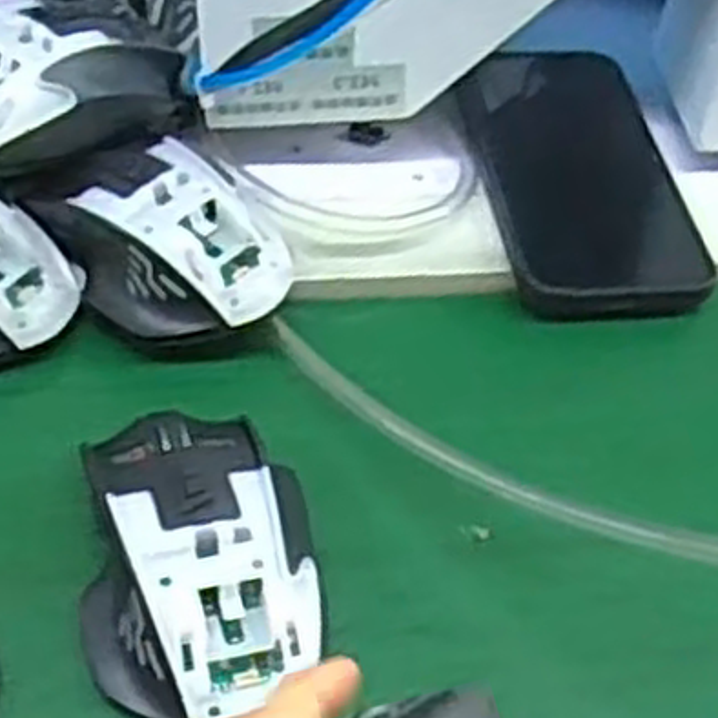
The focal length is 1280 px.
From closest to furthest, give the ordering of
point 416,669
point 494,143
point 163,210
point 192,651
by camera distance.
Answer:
point 192,651, point 416,669, point 163,210, point 494,143

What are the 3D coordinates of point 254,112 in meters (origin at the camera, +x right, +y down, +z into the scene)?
(-0.043, -0.102, 0.529)

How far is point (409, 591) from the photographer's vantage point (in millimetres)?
439

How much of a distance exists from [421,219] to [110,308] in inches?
5.47

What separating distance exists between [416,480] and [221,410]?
7.6 centimetres

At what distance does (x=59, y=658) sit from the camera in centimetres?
39.6

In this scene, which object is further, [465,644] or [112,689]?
[465,644]

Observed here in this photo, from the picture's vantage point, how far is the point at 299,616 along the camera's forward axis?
0.392 m

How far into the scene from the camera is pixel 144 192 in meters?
0.471

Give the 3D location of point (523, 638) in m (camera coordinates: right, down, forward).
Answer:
(0.054, 0.092, 0.428)

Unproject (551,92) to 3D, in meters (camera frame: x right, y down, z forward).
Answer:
(0.105, -0.147, 0.717)

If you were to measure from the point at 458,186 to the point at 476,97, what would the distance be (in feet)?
0.631

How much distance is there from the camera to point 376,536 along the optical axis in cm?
45.0

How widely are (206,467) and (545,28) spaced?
35.7cm

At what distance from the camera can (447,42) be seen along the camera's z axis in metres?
0.517

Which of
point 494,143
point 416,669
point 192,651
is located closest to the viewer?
point 192,651

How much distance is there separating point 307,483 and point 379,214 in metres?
0.136

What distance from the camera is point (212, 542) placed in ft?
1.271

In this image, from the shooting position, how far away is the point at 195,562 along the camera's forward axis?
38.4 centimetres

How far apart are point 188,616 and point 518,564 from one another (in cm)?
12.6

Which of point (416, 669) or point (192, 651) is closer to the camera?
point (192, 651)

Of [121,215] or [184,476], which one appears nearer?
[184,476]

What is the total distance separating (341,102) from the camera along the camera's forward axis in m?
0.529
